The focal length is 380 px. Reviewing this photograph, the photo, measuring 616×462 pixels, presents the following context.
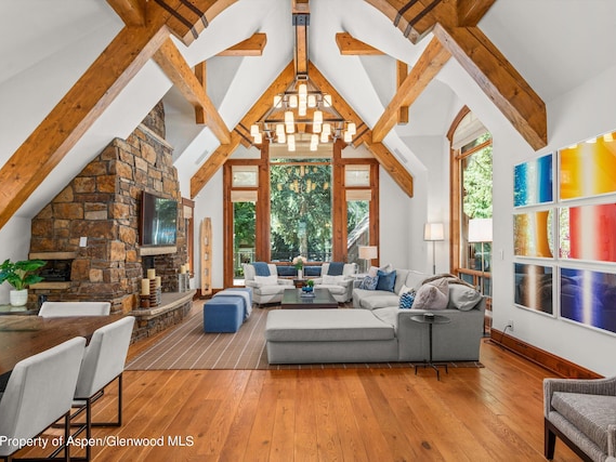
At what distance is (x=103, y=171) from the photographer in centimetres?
451

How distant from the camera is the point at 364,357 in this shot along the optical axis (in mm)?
3977

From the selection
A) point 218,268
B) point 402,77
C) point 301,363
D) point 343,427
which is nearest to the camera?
point 343,427

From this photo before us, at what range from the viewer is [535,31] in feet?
10.8

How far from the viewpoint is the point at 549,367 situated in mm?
3780

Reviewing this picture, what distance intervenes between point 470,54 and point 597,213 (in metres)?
1.84

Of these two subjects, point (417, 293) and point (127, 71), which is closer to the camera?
point (127, 71)

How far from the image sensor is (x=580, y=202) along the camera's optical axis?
3.42 metres

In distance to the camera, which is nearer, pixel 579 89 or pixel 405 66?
pixel 579 89

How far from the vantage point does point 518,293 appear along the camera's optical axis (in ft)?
14.4

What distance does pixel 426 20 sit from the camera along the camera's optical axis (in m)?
3.67

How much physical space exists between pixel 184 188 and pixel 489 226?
5.79 meters

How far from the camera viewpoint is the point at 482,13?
344cm

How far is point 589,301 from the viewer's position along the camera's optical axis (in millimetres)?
3301

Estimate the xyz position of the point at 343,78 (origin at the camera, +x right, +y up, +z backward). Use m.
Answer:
(0.69, 2.97, -7.32)

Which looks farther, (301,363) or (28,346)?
(301,363)

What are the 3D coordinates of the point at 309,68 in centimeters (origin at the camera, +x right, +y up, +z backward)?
(2, 343, -794)

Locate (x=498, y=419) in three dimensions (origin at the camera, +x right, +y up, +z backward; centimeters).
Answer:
(140, -139, -279)

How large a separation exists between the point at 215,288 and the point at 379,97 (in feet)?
18.5

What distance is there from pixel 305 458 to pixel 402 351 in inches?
78.6

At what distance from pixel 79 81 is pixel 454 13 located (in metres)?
3.62

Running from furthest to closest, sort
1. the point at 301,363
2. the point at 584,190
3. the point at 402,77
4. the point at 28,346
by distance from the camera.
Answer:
the point at 402,77, the point at 301,363, the point at 584,190, the point at 28,346

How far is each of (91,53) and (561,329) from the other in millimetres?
5201
